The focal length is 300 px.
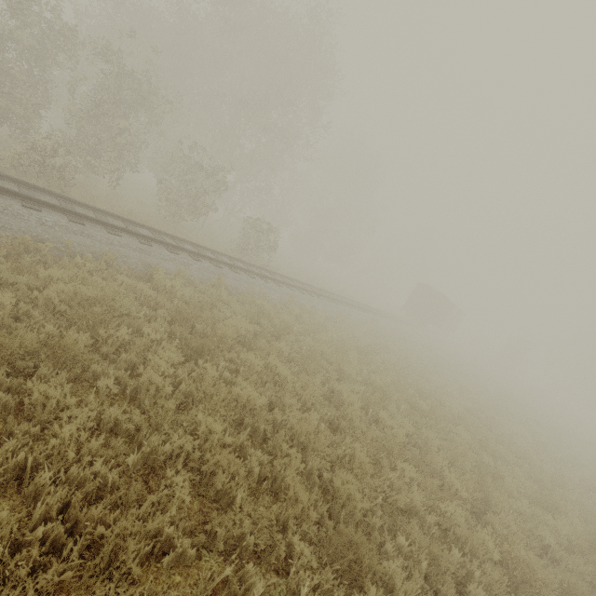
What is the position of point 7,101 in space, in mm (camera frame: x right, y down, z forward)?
(-11757, -7983, 12078)

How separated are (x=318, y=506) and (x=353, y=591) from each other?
1.01 metres

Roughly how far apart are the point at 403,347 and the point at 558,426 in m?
15.0

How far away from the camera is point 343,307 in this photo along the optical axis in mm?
20219

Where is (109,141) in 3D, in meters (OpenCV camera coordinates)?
(-9.13, -7.59, 14.42)

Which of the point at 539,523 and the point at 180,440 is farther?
the point at 539,523

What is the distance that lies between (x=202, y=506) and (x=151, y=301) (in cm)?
513

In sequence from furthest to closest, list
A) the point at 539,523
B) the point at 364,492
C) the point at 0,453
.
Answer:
the point at 539,523 → the point at 364,492 → the point at 0,453

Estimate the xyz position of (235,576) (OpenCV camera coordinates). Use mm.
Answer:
(-621, 2757, 2945)

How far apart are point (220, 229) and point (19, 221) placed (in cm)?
2155

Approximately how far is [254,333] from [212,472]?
544cm

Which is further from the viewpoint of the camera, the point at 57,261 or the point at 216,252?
the point at 216,252

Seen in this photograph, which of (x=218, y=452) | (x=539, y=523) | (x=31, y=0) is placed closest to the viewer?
(x=218, y=452)

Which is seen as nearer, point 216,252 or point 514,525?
point 514,525

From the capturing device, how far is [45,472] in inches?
121

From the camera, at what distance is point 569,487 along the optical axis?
10156 millimetres

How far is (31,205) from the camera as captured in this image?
7836 mm

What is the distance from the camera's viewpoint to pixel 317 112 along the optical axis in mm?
24766

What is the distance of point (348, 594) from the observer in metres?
3.44
